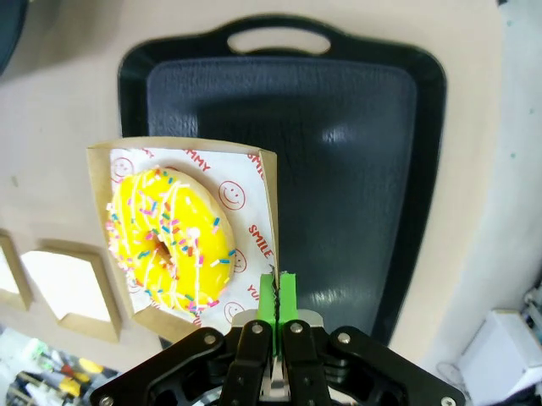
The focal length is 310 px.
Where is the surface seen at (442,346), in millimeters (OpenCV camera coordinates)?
(989, 806, 1505)

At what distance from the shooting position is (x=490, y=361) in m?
1.248

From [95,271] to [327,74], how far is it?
13.44 inches

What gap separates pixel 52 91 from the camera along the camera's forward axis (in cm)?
25.9

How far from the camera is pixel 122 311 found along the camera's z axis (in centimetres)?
37.7

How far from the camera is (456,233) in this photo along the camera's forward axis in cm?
29.5

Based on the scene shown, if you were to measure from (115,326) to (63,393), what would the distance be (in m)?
0.674

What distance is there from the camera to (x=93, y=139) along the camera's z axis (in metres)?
0.279

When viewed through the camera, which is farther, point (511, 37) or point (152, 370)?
point (511, 37)

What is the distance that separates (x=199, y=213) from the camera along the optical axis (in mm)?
137

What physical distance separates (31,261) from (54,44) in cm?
28.2

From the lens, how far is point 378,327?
33.8cm

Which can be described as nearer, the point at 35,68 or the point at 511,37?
the point at 35,68

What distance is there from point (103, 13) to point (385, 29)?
0.881 feet

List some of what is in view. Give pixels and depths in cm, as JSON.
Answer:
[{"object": "black tray", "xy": [355, 169], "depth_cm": 27.5}, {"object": "yellow-iced donut", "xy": [174, 238], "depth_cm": 14.2}, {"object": "cardboard box", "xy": [254, 169], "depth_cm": 13.8}]

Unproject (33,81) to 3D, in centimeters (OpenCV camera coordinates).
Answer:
(-28.1, -14.9, 25.5)

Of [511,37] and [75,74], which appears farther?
[511,37]

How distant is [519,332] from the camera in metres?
1.180
